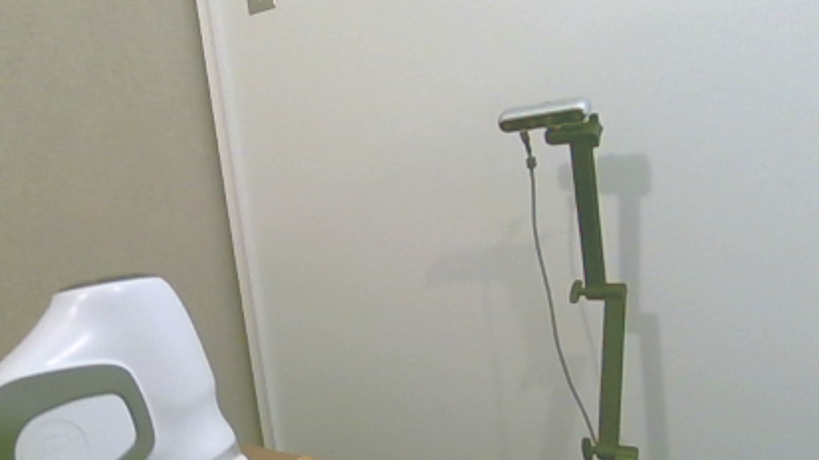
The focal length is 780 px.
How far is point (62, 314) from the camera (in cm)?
46.9
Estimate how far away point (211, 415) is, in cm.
50.4
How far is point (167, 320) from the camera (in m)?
0.486
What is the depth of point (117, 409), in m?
0.446
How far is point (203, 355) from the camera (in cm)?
50.7
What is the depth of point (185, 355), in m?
0.490
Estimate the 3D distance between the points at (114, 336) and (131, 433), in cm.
6.1
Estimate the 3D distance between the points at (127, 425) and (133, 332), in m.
0.059
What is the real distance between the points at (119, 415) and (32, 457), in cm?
5.4
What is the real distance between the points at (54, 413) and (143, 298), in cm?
9.4
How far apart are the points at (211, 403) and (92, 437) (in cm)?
9.3
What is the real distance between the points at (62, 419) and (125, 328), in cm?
7.2
